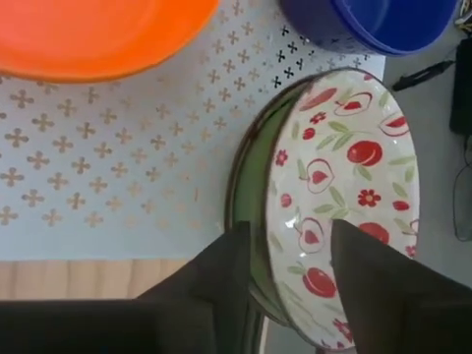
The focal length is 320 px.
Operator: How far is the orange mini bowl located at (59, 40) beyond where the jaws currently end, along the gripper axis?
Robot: 1.8 in.
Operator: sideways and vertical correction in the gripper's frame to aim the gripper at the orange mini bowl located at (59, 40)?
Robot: Left: 3.7 in, up: 2.5 in.
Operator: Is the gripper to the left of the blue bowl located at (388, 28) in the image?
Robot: Yep.
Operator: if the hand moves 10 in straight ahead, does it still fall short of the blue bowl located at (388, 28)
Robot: Nope.
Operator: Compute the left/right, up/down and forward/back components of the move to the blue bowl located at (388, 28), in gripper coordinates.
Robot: Right: 3.0 in, up: 3.0 in, forward: 5.9 in.
